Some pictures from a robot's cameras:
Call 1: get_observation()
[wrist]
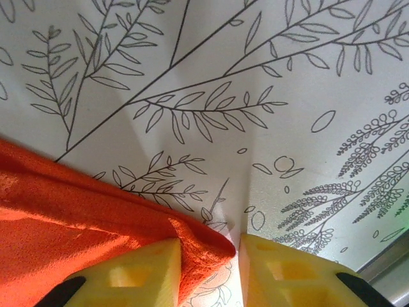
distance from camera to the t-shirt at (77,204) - 7.9 centimetres
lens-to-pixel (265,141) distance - 7.2 centimetres
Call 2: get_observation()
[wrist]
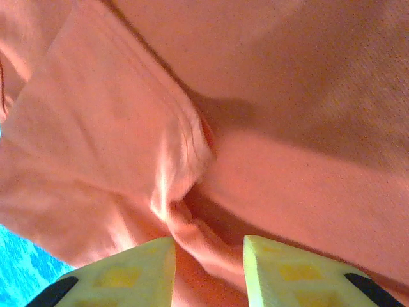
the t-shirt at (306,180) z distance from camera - 13.8 centimetres
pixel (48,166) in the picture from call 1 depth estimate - 7.5 centimetres
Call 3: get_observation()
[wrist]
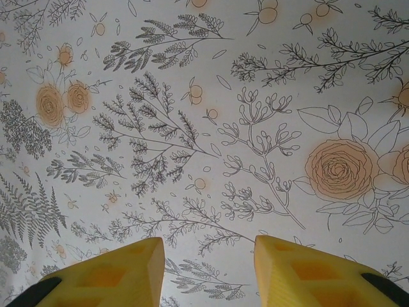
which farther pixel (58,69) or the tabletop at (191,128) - pixel (58,69)
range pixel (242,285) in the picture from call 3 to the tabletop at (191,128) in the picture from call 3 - 13.1 centimetres
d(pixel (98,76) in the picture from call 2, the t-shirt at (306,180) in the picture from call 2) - 15.7 centimetres
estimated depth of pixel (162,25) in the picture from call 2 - 15.4 centimetres
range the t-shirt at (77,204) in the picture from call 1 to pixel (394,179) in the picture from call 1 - 10.1 centimetres
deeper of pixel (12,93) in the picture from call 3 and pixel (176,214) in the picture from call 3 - pixel (12,93) in the picture from call 3
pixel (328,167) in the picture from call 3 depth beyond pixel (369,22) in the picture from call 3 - 2.3 centimetres
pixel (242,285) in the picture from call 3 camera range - 19.9 centimetres
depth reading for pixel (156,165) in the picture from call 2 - 17.1 centimetres
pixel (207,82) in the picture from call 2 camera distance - 15.0 centimetres
